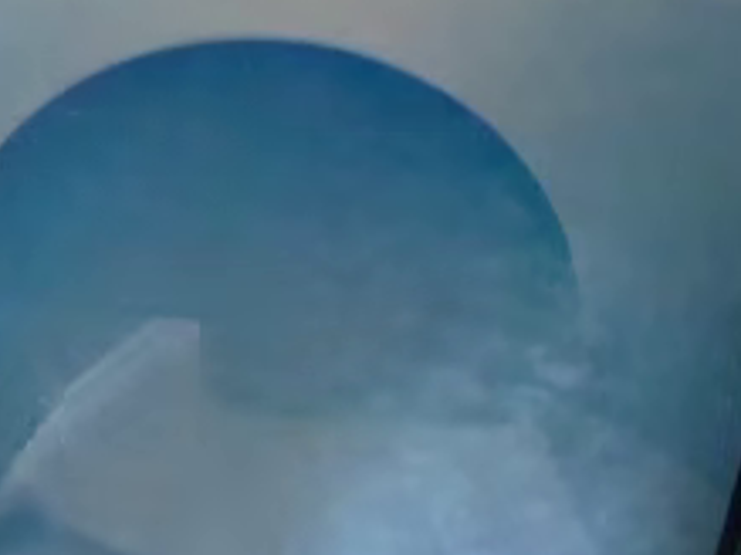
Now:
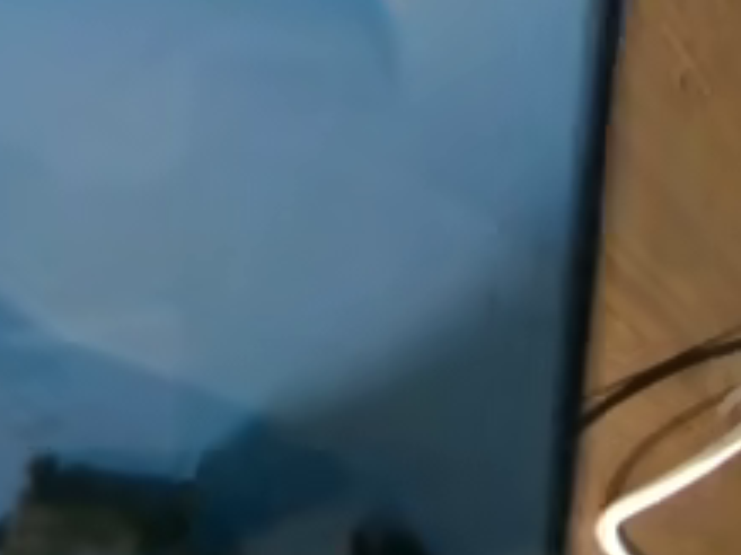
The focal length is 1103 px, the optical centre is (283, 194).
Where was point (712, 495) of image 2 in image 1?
hidden
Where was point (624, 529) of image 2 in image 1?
hidden
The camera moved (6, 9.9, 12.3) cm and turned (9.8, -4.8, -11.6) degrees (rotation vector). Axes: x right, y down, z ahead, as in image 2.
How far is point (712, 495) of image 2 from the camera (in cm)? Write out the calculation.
In image 1: hidden, so can't triangulate
Depth by eye ≈ 49.8 cm
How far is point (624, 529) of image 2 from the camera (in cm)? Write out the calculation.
In image 1: hidden, so can't triangulate
Depth by eye ≈ 50.6 cm
